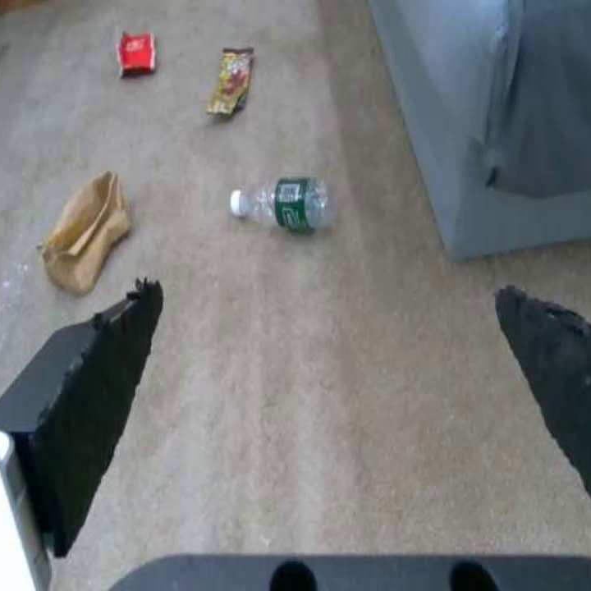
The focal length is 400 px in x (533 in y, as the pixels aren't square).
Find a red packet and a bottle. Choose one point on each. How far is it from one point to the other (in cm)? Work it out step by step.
Red packet: at (135, 48), depth: about 102.0 cm
Bottle: at (296, 203), depth: about 60.6 cm
Difference across the image: about 56.4 cm
Depth difference = 102.0 - 60.6 = 41.4 cm
Distance = sqrt(difference across the image^2 + depth difference^2) = sqrt(56.4^2 + 41.4^2) = 70.0 cm
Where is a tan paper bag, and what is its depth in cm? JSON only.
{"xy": [93, 220], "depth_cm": 70.0}
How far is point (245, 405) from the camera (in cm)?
52.8
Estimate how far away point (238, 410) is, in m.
0.527
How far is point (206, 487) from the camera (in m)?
0.484
